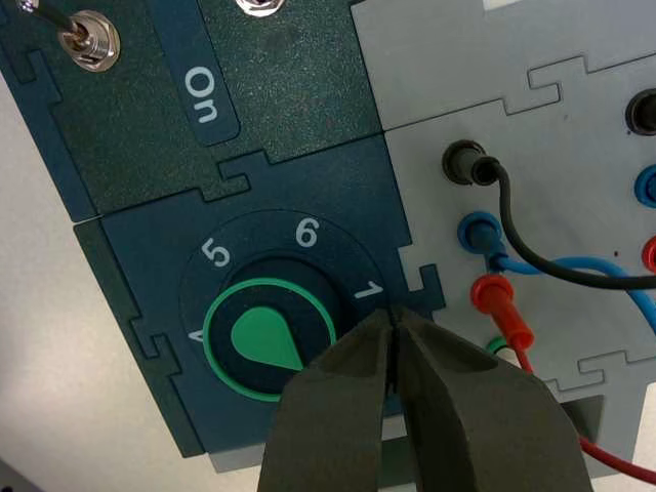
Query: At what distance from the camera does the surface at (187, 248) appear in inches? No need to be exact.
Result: approximately 6 inches
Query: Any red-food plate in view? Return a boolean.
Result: false
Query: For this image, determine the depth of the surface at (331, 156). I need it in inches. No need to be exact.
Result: approximately 5 inches
